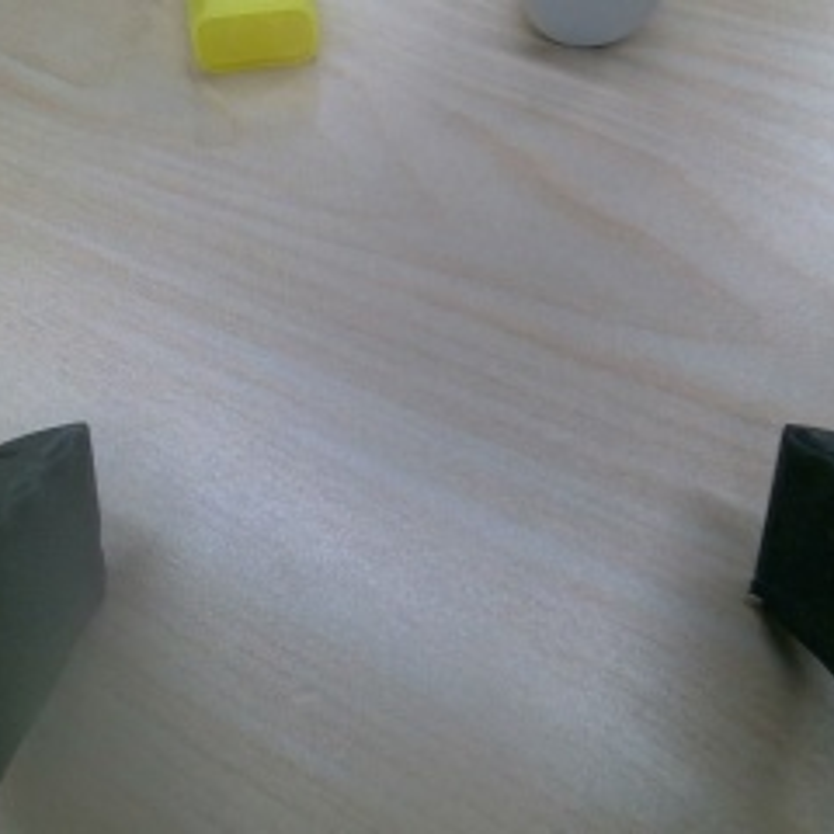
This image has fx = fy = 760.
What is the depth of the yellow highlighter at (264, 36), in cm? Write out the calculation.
Real span: about 2.3 cm
Edge pixels: (192, 36), (317, 36)
Span in the image = 317 - 192 = 125 px
Depth = focal length * real span / span in the image = 760 * 2.3 / 125 = 14.0 cm
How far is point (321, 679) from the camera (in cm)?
9.4
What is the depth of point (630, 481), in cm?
10.6
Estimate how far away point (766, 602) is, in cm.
9.6
